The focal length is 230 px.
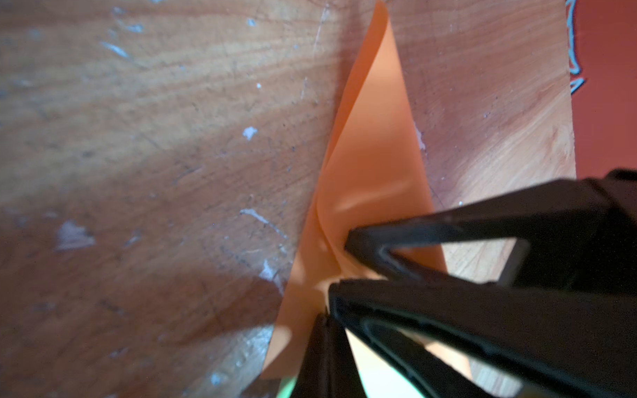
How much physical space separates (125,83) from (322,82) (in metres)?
0.06

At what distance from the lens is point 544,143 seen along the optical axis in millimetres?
266

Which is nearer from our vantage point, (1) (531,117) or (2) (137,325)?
(2) (137,325)

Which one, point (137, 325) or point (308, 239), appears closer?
point (137, 325)

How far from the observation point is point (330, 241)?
0.10 metres

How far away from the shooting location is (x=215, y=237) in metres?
0.07

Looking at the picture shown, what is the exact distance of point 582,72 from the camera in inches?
14.57

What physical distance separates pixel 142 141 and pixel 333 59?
74mm

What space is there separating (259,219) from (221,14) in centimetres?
6.1

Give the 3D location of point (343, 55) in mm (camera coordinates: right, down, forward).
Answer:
(11, -58, 99)

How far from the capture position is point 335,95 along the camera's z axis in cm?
9.7

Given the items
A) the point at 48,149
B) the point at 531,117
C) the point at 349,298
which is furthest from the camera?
the point at 531,117

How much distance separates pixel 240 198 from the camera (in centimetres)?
7.8

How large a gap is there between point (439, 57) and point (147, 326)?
0.593 ft

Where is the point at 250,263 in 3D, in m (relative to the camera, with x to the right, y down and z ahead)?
(-0.023, 0.021, 0.081)

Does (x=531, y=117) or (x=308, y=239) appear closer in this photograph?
(x=308, y=239)

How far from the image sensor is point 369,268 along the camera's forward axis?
4.15 inches

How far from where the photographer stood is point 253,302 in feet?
0.27

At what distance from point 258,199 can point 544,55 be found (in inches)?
14.33

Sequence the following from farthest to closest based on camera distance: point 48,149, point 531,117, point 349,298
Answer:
point 531,117 → point 349,298 → point 48,149

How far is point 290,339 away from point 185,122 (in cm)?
7.9

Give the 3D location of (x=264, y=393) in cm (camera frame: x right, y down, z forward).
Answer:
(-1.9, 6.5, 8.5)

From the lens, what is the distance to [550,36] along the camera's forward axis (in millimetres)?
266
